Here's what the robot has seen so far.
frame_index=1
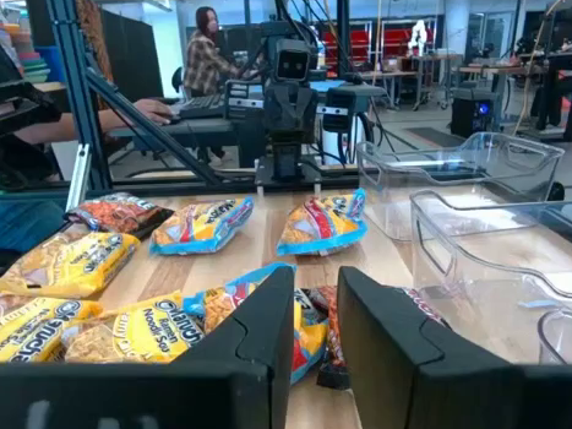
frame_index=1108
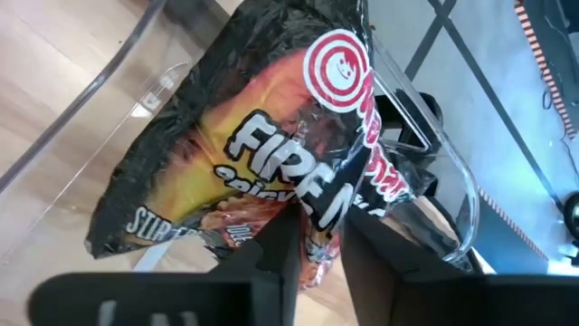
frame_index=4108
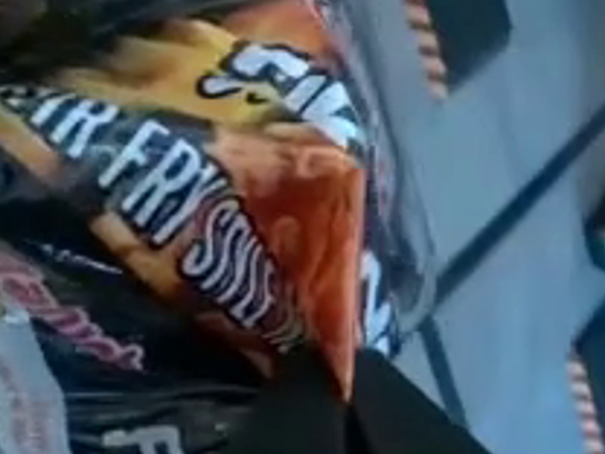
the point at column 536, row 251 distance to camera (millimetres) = 2133
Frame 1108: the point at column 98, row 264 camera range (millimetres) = 163
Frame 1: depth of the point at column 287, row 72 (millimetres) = 583
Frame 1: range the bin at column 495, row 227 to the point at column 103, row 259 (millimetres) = 537
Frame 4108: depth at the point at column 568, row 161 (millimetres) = 2310
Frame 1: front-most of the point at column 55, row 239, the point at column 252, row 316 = point at column 252, row 316
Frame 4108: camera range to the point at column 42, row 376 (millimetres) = 120
